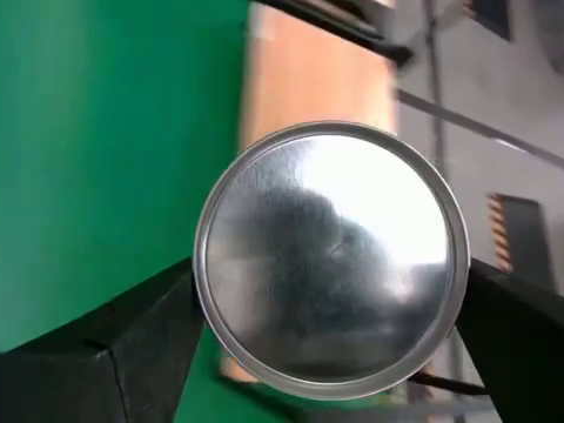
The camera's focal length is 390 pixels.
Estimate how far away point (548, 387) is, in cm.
6.9
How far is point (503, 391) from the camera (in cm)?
8.3
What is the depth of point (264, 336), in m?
0.093
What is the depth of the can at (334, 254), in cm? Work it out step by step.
Real span ≈ 6.7 cm
Endpoints: (246, 369), (415, 150)
Span in the image = sqrt((415 - 246)^2 + (369 - 150)^2) = 277 px
Distance from the camera = focal length * real span / span in the image = 390 * 6.7 / 277 = 9.4 cm
